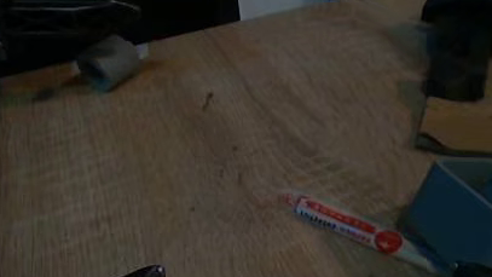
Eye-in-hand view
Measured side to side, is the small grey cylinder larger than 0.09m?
nope

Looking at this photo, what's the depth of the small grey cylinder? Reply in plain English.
The distance from the camera to the small grey cylinder is 0.321m.

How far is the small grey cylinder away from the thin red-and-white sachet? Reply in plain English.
Going straight from the small grey cylinder to the thin red-and-white sachet covers 0.203m.

